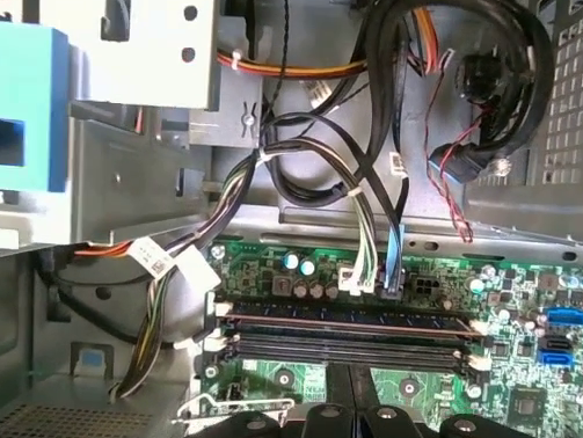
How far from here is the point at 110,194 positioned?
0.474ft

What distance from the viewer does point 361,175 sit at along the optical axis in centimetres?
24.3

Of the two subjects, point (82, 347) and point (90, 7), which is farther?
point (82, 347)

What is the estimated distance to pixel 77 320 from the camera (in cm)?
28.6

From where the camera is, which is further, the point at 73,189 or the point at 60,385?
the point at 60,385

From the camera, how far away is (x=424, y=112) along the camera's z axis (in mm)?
266

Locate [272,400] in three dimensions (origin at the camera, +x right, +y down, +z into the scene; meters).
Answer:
(-0.011, 0.106, 0.263)

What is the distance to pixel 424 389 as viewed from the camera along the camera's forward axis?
0.27 metres

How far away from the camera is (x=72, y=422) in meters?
0.23

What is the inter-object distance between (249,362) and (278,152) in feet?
0.42

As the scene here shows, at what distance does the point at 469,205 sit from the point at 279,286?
118 mm

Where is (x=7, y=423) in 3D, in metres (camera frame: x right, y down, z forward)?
(-0.142, 0.102, 0.230)

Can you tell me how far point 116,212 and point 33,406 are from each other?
6.57 inches

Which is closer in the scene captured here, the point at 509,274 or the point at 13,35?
the point at 13,35

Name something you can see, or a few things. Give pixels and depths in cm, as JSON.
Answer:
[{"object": "thin strip", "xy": [344, 320], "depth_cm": 24.4}]

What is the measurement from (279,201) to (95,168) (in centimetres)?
15.0

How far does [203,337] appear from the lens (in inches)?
10.41

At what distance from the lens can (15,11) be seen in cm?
11.9
